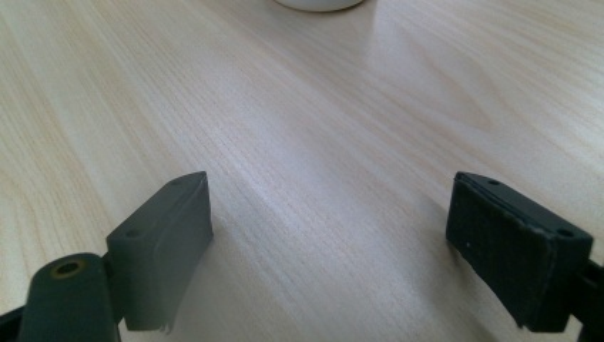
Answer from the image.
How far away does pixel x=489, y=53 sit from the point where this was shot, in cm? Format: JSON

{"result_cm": 14.5}

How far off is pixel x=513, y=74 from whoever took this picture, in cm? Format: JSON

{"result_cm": 13.8}

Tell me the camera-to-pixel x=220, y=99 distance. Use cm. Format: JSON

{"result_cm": 13.3}

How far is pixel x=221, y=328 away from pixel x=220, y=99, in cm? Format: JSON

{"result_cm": 8.9}

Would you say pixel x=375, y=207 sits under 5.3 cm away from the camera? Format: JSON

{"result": false}

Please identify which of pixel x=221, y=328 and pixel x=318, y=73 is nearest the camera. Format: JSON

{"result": "pixel x=221, y=328"}

